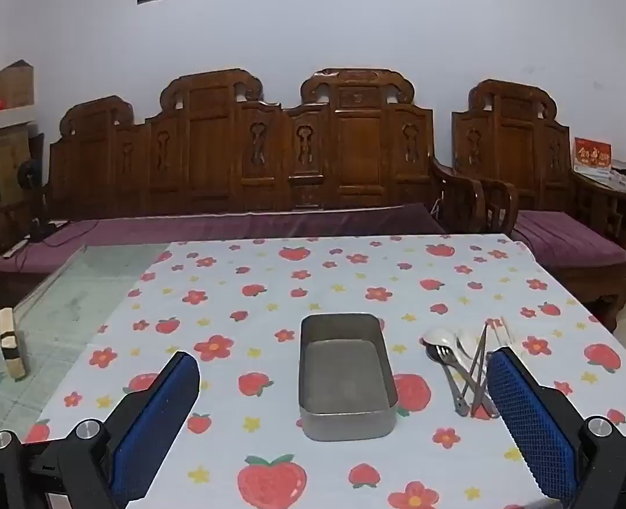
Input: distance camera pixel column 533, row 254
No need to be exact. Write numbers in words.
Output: one hundred seven centimetres
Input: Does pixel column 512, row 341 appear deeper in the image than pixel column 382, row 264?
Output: no
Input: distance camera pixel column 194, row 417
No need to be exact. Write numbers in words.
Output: forty-four centimetres
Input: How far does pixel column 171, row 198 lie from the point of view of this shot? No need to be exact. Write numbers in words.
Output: one hundred sixty-three centimetres
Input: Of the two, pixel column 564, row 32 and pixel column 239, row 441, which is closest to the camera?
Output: pixel column 239, row 441
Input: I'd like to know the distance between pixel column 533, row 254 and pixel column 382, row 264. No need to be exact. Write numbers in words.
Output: sixty-four centimetres
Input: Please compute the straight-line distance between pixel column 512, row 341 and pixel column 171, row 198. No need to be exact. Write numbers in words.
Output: one hundred fifty-seven centimetres
